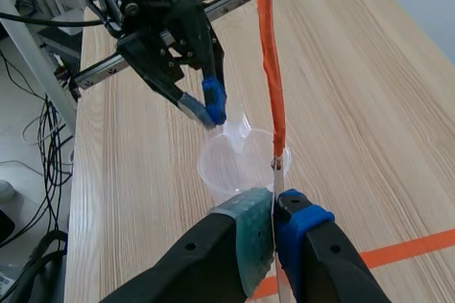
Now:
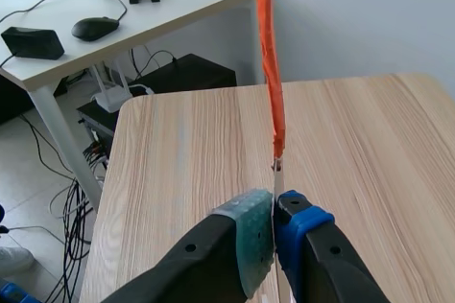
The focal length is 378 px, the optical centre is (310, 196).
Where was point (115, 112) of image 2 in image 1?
[77, 35]
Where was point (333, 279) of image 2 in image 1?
on the gripper
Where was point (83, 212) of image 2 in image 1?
[58, 140]
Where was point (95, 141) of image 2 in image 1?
[60, 66]
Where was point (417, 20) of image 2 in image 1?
out of view
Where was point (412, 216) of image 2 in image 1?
[349, 82]
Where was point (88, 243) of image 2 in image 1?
[66, 170]
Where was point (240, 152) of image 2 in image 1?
hidden
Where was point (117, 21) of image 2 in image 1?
out of view
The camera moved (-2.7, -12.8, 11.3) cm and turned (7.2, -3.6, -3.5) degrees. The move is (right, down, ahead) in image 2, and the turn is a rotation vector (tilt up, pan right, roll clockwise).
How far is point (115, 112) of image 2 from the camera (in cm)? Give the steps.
Match in image 1: (77, 35)
Lens distortion: too large to triangulate
Depth ≈ 104.9 cm
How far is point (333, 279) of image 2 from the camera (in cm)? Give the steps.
Match in image 1: it moves with the camera, so can't triangulate
Depth ≈ 7.8 cm
